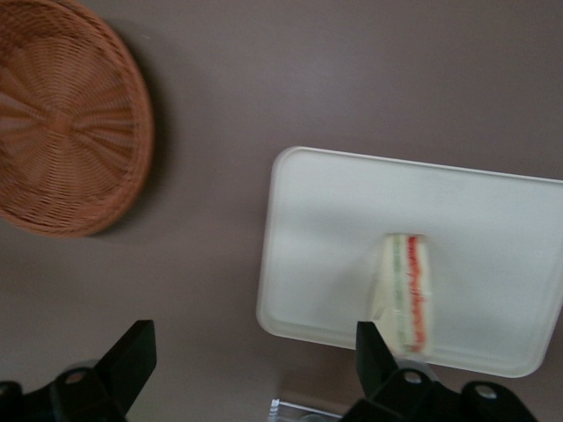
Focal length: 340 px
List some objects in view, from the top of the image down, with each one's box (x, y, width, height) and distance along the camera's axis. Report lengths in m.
1. brown wicker basket: [0, 0, 153, 237]; 0.448 m
2. white plastic tray: [257, 148, 306, 229]; 0.424 m

